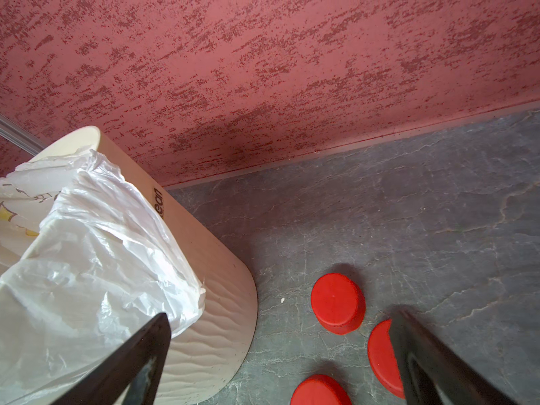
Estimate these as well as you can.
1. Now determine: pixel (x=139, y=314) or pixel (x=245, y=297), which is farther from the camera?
Pixel (x=245, y=297)
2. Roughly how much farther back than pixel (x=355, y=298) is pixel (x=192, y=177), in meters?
Approximately 0.397 m
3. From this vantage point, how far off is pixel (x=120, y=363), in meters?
Approximately 0.070 m
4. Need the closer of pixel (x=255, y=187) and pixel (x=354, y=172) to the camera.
Pixel (x=354, y=172)
